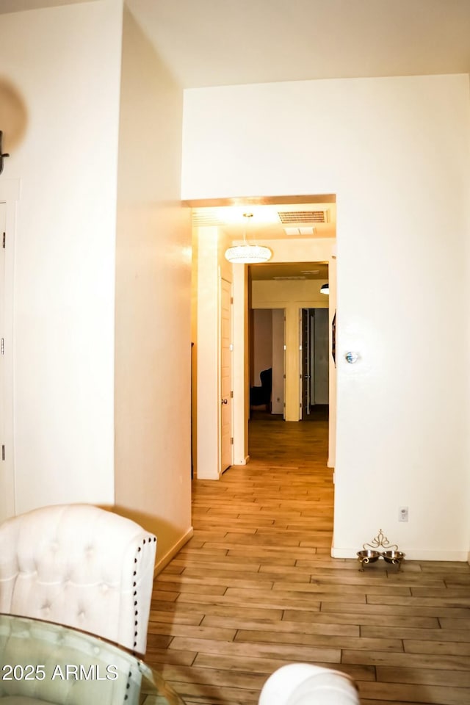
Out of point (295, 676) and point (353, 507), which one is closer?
point (295, 676)

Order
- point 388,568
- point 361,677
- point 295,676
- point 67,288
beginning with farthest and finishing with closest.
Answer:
point 388,568 > point 67,288 > point 361,677 > point 295,676

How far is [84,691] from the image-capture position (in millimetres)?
1371

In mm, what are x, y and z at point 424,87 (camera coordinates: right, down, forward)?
(1275, -1785, 4086)

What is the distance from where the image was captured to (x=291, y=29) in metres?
3.45

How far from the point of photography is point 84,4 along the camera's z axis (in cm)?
329

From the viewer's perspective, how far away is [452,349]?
4066 millimetres

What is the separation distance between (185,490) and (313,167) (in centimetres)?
249

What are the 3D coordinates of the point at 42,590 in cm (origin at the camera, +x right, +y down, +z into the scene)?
(-55, 69, 175)

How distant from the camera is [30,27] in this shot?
334 centimetres

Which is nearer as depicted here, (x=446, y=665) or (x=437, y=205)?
(x=446, y=665)

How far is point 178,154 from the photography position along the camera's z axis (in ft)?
13.9

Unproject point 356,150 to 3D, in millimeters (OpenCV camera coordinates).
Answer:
(831, -1379, 4145)

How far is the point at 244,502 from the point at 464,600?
2.57 metres

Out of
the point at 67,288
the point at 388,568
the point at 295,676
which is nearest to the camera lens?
the point at 295,676

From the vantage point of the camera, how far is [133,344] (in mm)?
3436

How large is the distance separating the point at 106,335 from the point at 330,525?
2726mm

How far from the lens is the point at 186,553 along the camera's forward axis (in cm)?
423

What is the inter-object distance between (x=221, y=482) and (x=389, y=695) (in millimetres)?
4208

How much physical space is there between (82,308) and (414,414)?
7.53ft

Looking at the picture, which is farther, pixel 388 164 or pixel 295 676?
pixel 388 164

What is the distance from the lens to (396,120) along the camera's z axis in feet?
13.5

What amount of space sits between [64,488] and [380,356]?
7.24 feet
